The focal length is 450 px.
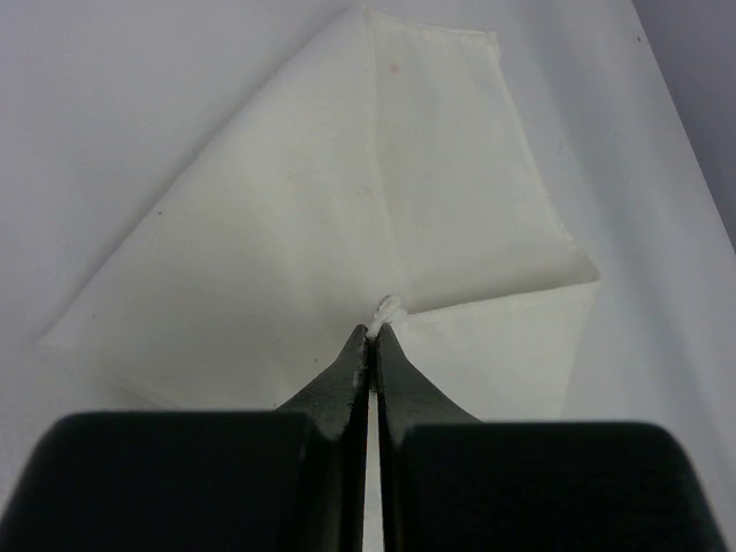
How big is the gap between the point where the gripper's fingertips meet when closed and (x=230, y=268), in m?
0.081

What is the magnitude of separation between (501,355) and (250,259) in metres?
0.161

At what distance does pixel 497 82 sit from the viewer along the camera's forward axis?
0.348 metres

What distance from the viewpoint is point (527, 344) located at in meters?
0.288

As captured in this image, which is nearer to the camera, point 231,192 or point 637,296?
point 231,192

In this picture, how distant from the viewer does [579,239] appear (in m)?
0.354

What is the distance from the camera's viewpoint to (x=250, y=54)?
232 mm

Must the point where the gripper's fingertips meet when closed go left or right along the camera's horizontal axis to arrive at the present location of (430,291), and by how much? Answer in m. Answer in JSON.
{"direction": "right", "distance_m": 0.033}

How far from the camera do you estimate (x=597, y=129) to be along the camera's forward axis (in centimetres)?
42.1

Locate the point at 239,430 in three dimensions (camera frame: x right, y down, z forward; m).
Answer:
(-0.010, 0.012, 0.034)

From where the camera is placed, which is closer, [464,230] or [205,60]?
[205,60]

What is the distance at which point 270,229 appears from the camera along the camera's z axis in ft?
0.696

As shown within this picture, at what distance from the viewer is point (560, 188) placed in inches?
14.14

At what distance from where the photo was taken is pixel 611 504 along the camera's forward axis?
0.031 metres

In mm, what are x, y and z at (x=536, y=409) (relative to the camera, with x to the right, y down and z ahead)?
(100, 81, 277)

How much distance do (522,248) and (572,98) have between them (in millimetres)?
192

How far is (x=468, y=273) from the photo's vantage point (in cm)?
27.6

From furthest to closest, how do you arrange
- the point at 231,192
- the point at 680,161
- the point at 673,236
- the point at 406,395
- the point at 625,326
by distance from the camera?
the point at 680,161, the point at 673,236, the point at 625,326, the point at 231,192, the point at 406,395

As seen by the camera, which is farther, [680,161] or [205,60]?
[680,161]

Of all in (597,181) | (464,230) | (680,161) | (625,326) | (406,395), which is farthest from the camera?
(680,161)

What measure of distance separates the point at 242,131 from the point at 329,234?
2.54 inches

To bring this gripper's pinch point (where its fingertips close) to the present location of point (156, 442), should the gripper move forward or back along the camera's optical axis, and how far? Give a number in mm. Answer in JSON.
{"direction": "back", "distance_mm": 116}

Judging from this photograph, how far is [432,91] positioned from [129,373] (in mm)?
248

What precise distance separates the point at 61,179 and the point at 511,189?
0.266 m

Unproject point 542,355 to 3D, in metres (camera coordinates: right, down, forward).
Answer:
(0.109, 0.051, 0.293)

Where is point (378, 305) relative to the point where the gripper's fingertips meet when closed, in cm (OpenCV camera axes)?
(0.4, -0.5, 8.4)

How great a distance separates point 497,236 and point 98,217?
227 mm
